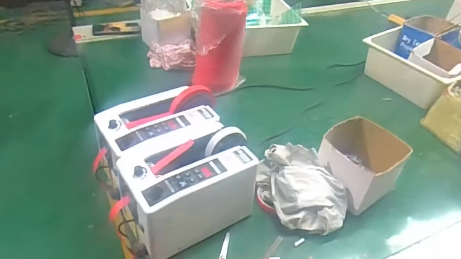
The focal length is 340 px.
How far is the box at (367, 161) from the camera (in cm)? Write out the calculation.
Endpoints: (347, 198), (412, 149)
Real span ≈ 16.8 cm
Span in the image = √((412 - 347)² + (198 - 149)²) = 81 px
Depth = focal length × real span / span in the image = 340 × 16.8 / 81 = 70.5 cm
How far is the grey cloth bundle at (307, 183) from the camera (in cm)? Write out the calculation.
Endpoints: (301, 145), (301, 230)
Real span ≈ 16.7 cm
Span in the image = 230 - 145 = 85 px
Depth = focal length × real span / span in the image = 340 × 16.7 / 85 = 66.8 cm
